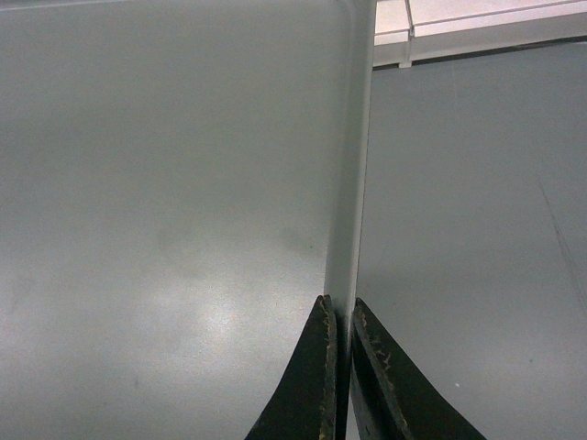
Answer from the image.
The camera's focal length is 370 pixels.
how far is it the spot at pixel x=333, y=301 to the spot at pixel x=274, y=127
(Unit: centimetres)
about 6.6 centimetres

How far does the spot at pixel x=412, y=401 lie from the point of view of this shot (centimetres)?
about 6.4 centimetres

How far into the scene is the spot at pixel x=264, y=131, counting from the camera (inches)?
about 5.1 inches

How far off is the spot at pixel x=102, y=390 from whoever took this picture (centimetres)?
about 10.6 centimetres

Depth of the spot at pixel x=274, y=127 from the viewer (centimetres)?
about 13.0 centimetres

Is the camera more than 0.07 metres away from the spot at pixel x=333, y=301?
yes

